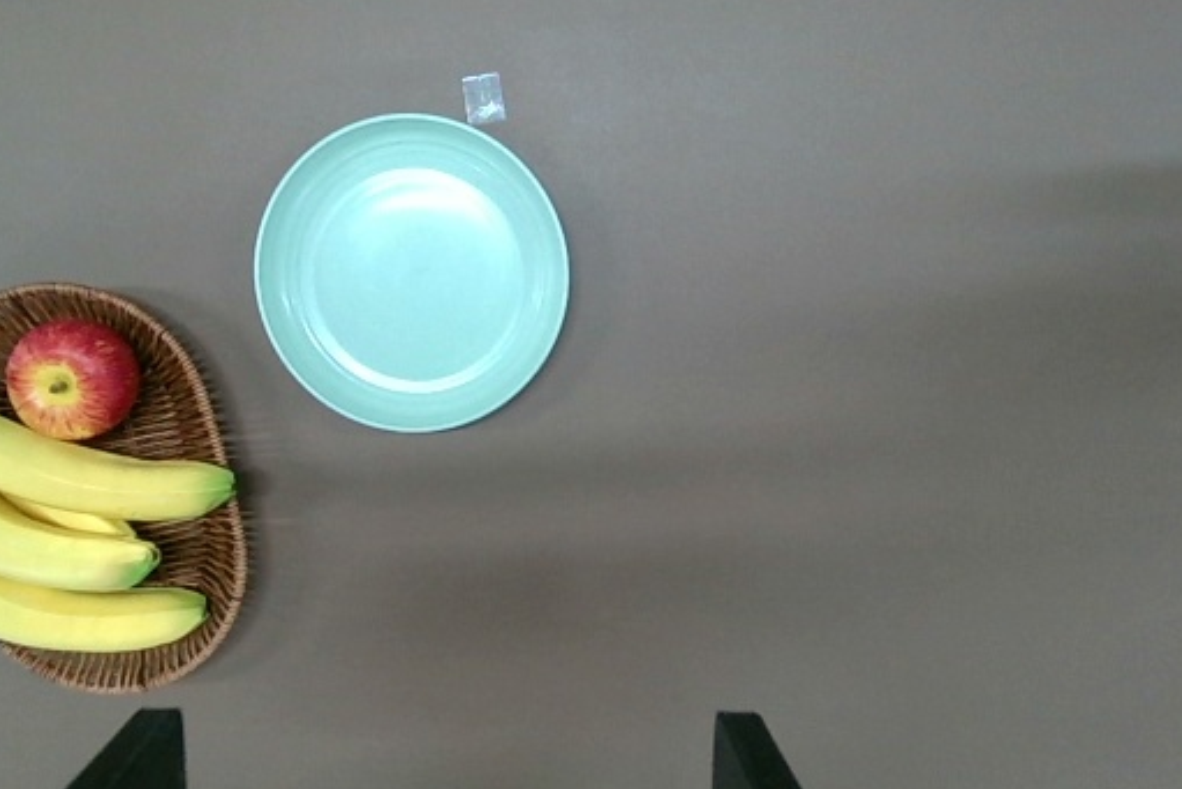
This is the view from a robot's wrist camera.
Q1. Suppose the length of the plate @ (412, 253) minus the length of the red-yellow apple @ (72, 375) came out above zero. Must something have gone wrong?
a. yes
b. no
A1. b

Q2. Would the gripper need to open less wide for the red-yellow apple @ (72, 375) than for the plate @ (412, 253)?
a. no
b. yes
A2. b

